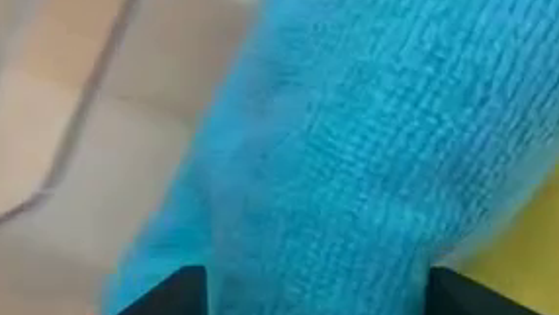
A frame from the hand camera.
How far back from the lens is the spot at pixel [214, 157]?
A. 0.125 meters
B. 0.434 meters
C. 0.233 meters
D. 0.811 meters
A. 0.125 meters
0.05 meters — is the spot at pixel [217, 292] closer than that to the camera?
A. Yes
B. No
B. No
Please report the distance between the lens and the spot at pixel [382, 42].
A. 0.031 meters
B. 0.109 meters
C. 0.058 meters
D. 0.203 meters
B. 0.109 meters
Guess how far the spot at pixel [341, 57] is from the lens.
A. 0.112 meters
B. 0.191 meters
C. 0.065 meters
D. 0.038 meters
A. 0.112 meters
